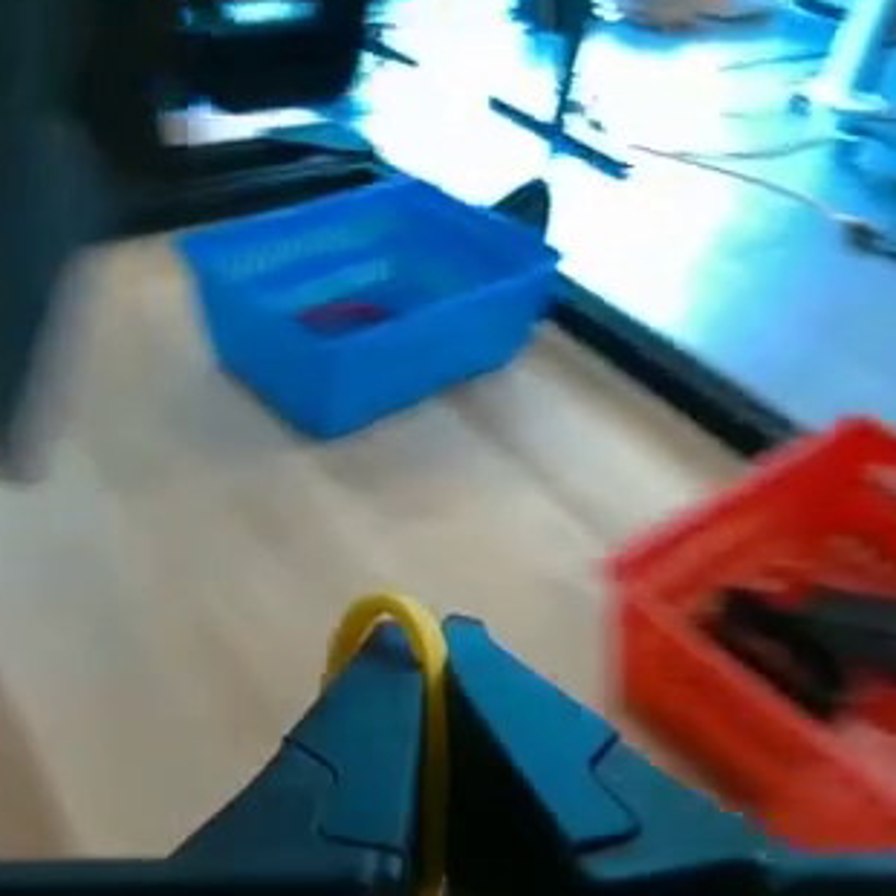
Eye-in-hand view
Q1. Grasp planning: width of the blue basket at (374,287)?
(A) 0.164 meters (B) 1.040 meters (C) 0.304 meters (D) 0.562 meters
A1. A

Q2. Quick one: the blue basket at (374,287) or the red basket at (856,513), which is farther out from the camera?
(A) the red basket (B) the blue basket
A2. B

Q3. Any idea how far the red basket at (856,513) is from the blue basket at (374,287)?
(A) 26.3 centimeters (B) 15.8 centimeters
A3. A

